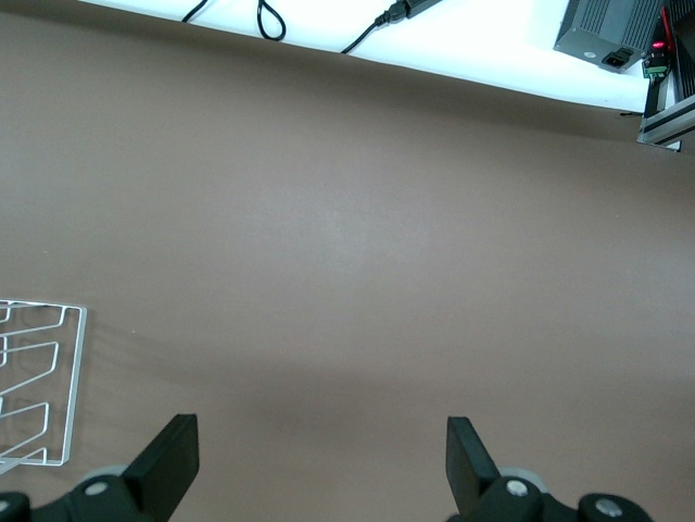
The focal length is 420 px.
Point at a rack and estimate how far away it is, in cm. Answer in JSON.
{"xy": [42, 381], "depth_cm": 60.7}
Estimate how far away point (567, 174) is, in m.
0.64
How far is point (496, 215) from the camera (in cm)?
63.4
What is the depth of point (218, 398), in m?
0.61
